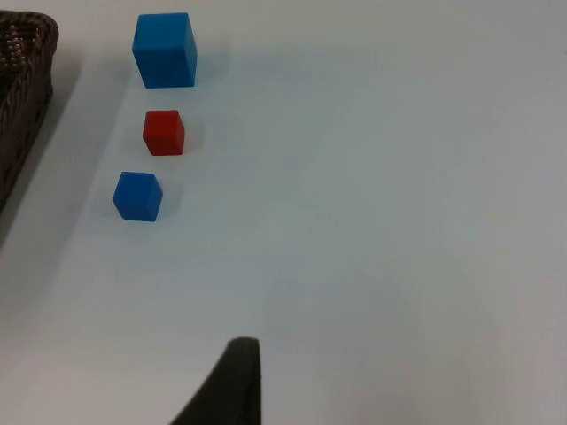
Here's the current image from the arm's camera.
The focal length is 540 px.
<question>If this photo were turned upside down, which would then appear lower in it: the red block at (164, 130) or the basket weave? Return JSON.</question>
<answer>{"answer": "the basket weave"}</answer>
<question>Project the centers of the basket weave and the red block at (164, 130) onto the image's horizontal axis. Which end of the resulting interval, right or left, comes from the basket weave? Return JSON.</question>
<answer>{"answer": "left"}</answer>
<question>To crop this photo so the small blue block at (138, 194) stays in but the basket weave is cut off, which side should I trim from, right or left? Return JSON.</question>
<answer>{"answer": "left"}</answer>
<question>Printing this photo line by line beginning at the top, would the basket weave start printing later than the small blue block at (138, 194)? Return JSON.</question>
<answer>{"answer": "no"}</answer>
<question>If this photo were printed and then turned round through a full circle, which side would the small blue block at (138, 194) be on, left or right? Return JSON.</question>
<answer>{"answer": "left"}</answer>
